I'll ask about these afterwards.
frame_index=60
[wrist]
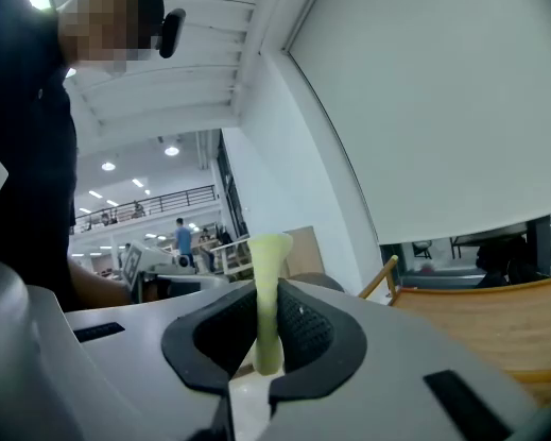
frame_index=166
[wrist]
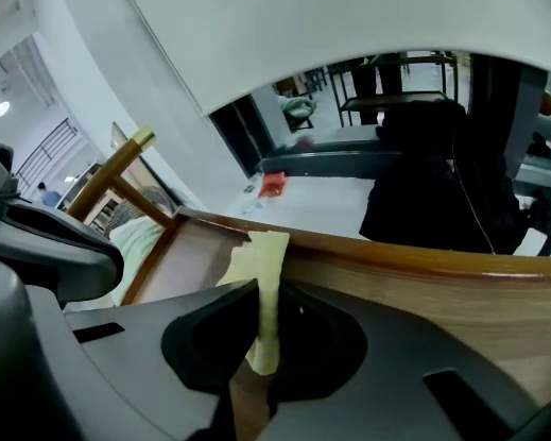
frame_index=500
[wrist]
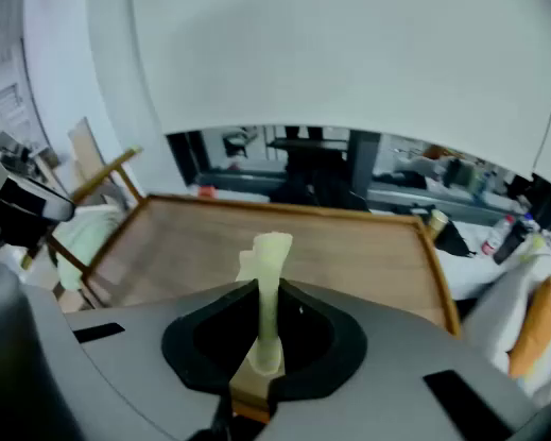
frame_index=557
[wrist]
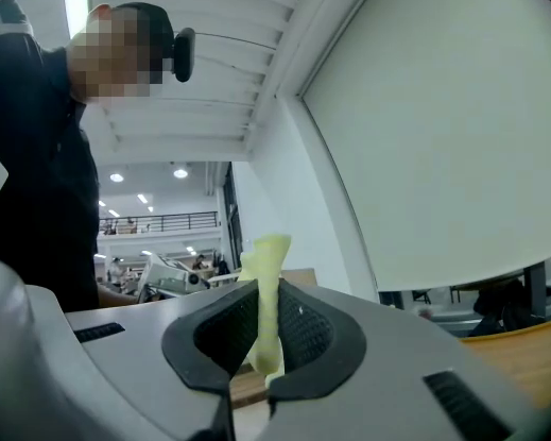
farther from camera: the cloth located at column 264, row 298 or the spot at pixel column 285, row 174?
spot at pixel column 285, row 174

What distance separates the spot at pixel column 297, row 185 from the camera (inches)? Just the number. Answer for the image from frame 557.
50.1

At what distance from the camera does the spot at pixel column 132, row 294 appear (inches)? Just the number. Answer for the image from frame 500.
8.0

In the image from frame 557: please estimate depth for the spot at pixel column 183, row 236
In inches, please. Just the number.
236.0

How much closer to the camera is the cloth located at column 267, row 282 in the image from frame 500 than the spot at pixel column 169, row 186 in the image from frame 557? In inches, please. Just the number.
203.5

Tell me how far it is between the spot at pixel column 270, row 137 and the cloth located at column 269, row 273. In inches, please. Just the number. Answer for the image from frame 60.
60.0

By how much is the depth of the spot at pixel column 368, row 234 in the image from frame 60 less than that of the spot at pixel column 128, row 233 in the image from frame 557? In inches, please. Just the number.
167.0

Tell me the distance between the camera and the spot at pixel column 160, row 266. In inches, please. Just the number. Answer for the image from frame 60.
8.4

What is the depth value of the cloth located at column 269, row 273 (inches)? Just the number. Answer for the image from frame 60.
4.0

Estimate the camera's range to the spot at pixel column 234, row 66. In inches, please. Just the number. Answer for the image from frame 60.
51.6

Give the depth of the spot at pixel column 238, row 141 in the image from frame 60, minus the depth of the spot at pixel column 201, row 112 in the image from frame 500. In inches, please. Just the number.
70.0

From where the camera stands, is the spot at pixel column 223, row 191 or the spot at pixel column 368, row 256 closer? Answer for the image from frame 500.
spot at pixel column 368, row 256

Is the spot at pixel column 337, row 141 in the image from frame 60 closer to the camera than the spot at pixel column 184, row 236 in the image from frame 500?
No

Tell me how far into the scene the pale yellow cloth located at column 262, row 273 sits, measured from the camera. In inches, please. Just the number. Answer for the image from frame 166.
4.5

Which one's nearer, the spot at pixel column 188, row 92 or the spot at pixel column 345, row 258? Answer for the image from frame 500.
spot at pixel column 345, row 258

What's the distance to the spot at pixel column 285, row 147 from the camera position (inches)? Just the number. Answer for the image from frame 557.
53.9

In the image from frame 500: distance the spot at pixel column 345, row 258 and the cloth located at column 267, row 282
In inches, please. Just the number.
6.3

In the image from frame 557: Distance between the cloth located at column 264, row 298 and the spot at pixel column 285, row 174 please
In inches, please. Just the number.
55.9

